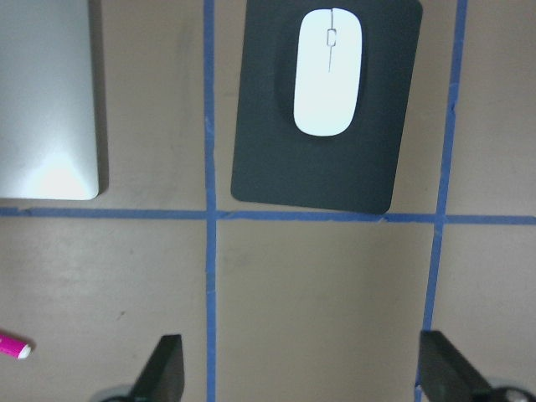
Operator: Where does the mouse at pixel (330, 41) sit laterally compared with the fingertips?
A) 4.1 cm left B) 4.1 cm right
Robot: B)
Operator: would 30 cm of forward travel leave the gripper short of the mouse at pixel (330, 41)
A) No B) Yes
Robot: A)
